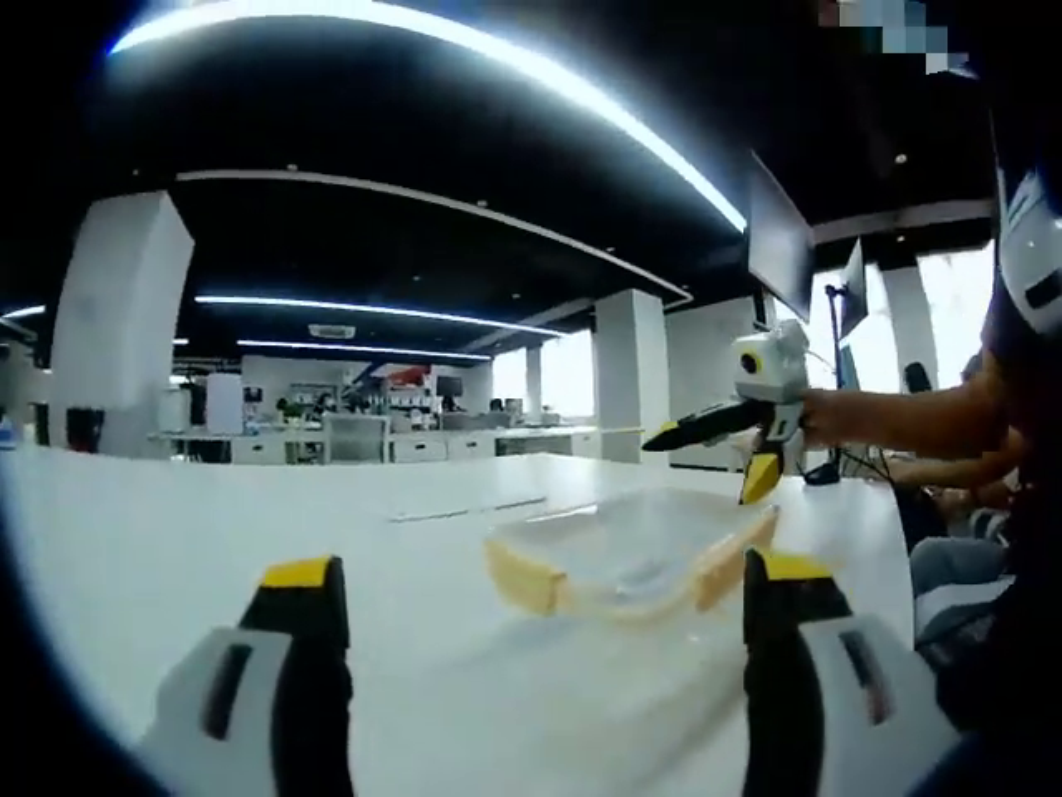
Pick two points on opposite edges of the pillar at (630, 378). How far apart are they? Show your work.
Physical span ≈ 99.8 cm
Opposite edges: (598, 380), (667, 377)
Span in the image = sqrt((667 - 598)^2 + (380 - 377)^2) = 69 px
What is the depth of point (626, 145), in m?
2.139
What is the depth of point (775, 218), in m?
0.710
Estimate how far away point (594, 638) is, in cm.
19.6
